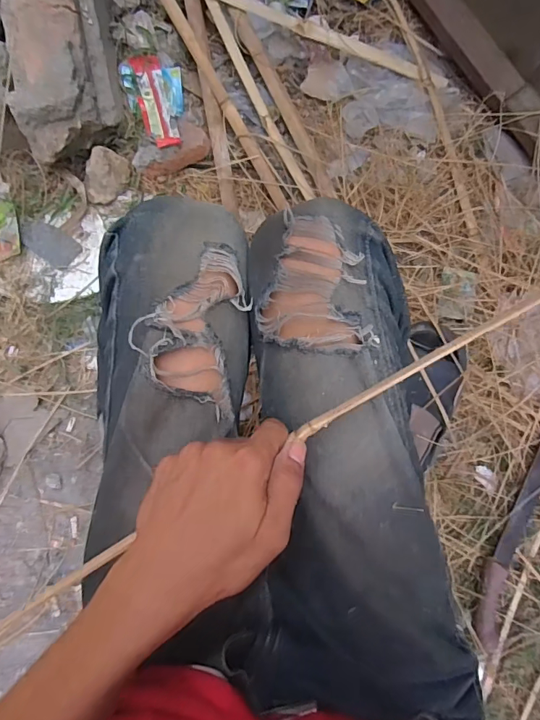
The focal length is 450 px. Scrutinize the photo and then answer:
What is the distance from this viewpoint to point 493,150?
79.5cm

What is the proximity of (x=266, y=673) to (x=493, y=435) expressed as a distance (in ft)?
1.770

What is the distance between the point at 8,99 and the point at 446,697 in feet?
3.064

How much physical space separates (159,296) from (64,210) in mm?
586

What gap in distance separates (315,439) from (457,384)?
17.67 inches

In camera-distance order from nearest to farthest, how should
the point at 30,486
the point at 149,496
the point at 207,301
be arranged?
the point at 149,496, the point at 207,301, the point at 30,486

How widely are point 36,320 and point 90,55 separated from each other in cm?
45.7

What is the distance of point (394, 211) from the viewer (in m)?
0.797

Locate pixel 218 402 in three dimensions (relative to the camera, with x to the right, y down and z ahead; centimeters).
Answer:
(-4.3, 3.5, 37.2)

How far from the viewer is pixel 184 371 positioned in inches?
13.90

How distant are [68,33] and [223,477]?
30.28 inches

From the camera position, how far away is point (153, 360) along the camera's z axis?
337 mm

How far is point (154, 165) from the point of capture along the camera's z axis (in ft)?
2.636

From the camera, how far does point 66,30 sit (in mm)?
691

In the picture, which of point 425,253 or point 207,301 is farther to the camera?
point 425,253

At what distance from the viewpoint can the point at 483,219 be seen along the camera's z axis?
2.619 ft

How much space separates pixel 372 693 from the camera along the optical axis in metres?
0.367

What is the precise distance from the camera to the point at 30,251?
2.631 ft

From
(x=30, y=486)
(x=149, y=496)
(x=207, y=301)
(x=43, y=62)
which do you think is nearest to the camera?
(x=149, y=496)

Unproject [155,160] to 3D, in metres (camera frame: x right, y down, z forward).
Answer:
(-0.206, -0.362, 0.799)

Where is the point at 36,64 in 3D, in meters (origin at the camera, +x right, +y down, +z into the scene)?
(-0.364, -0.463, 0.688)

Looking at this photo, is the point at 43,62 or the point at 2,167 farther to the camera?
the point at 2,167
